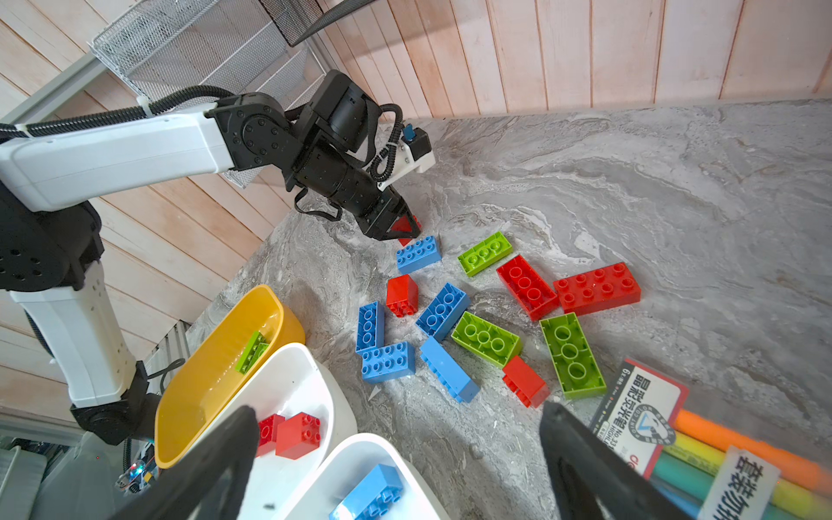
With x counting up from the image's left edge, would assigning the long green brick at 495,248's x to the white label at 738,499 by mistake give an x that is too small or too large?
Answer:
too small
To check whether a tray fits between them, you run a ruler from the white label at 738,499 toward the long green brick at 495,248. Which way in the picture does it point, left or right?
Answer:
left
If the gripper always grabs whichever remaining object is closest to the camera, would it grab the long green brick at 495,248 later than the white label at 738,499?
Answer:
yes
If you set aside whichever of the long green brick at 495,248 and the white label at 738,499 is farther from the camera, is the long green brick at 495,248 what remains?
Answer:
no
